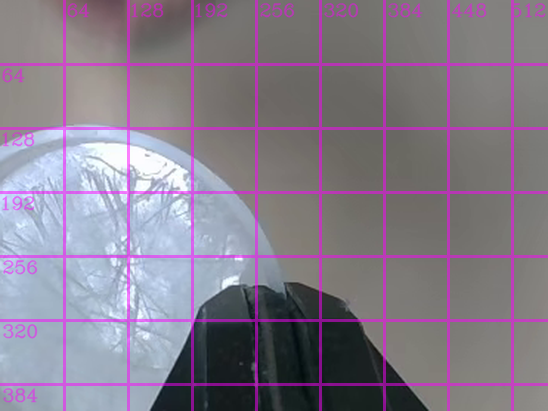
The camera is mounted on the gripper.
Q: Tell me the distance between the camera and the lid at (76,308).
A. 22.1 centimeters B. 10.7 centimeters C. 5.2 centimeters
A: B.
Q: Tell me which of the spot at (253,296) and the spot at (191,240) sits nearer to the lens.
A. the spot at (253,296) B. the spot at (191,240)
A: A.
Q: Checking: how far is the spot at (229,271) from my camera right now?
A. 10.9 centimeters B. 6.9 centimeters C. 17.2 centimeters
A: A.
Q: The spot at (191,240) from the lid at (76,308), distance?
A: 2.6 centimeters
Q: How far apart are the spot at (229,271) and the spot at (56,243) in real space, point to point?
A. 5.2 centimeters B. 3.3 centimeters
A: B.
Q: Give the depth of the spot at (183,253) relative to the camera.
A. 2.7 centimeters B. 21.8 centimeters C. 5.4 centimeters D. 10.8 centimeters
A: D.
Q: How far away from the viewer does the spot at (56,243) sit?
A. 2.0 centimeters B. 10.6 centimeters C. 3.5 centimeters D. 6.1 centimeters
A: B.
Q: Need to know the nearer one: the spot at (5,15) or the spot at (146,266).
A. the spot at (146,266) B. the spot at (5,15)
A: A.
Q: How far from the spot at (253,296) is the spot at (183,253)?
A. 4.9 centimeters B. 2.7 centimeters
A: B.
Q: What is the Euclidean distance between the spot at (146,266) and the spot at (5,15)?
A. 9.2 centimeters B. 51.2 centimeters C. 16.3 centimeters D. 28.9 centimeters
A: A.
